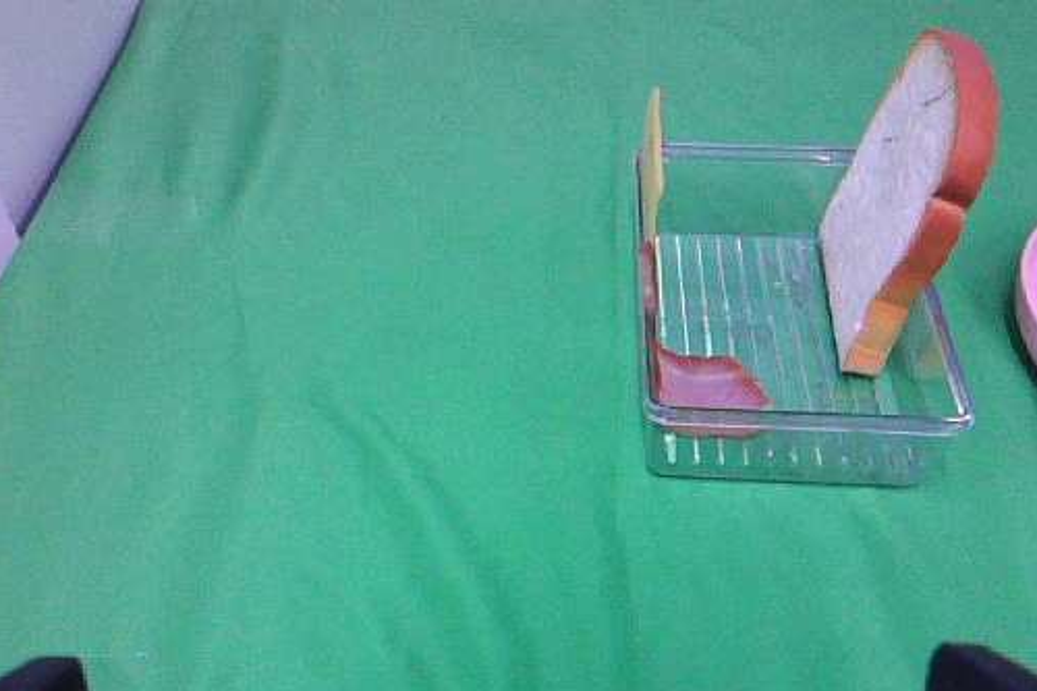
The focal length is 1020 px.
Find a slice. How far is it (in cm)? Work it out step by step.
Position in the image: (890, 229)
Endpoints: (836, 335), (980, 48)
Size in the image = √((980 - 836)² + (335 - 48)²) = 321 px
Physical size ≈ 13.8 cm
Distance from the camera = focal length × physical size / size in the image = 1020 × 13.8 / 321 = 43.9 cm
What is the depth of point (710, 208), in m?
0.582
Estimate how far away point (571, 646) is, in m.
0.403
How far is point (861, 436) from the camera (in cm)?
45.1
